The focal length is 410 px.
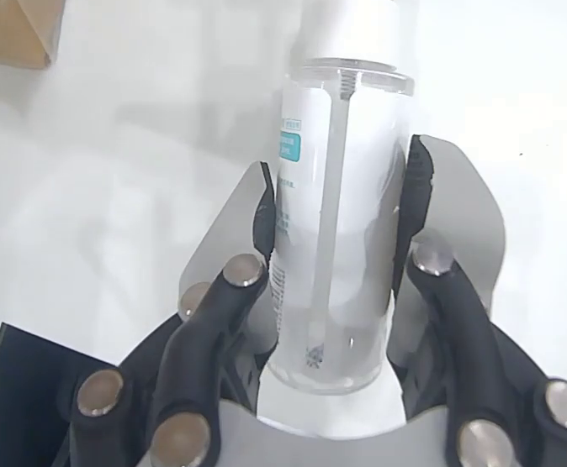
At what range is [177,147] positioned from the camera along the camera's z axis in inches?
6.72

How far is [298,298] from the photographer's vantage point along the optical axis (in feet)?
0.382

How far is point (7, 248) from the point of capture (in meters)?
0.181

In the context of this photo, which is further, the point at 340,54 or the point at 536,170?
the point at 536,170

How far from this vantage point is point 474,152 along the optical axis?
146 mm

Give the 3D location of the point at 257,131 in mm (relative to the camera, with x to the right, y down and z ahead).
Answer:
(-12, -41, 163)

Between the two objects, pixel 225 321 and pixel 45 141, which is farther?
pixel 45 141

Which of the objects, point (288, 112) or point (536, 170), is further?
point (536, 170)

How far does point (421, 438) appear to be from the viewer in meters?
0.062

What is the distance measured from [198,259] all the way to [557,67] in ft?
0.480

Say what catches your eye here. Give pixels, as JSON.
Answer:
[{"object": "clear spray bottle", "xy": [342, 114]}]

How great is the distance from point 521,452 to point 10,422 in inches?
29.24

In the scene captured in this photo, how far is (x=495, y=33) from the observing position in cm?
13.8

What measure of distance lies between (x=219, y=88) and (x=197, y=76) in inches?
0.43

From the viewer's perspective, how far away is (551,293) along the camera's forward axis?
151mm

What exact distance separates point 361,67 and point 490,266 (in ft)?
0.189

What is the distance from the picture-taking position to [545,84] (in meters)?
0.137

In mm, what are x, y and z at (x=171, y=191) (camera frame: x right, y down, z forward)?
(-47, -17, 172)
